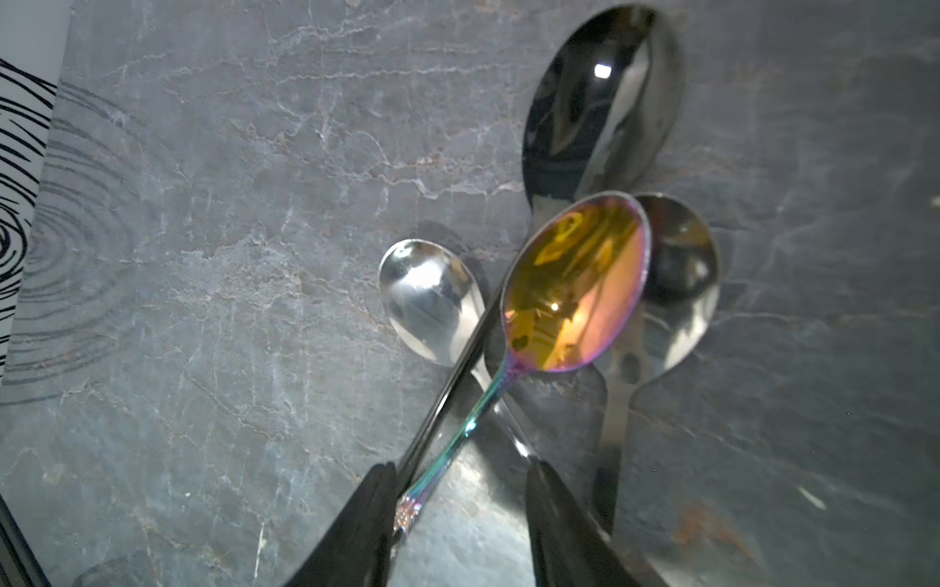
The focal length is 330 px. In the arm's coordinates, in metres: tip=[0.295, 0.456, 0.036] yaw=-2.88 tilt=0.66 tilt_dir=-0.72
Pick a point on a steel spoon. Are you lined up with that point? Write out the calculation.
Steel spoon: pixel (432, 298)
Where the gripper would land if lowered vertically: (487, 451)
Gap right in the picture ≈ -0.015 m
Gap up in the picture ≈ 0.049 m
Picture right, in the arm's axes = (cos(yaw), sin(yaw)) = (cos(-2.88), sin(-2.88)) = (-0.966, -0.259)
Picture up, in the arm's axes = (-sin(yaw), cos(yaw)) = (0.259, -0.966)
Move = gap right · picture right + gap up · picture up = -0.015 · (-0.966, -0.259) + 0.049 · (0.259, -0.966) = (0.027, -0.043) m
Goal = tip + move = (0.295, 0.456) + (0.027, -0.043) = (0.322, 0.413) m
Length of the move = √(0.027² + (-0.043)²) = 0.051 m
Lined up (within 0.02 m)? 0.051 ≥ 0.02, so no
